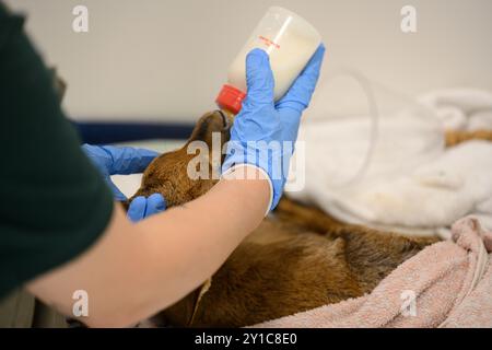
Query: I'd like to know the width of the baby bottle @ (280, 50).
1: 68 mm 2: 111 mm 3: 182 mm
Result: 1
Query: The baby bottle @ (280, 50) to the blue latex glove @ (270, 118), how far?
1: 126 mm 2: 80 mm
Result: 2
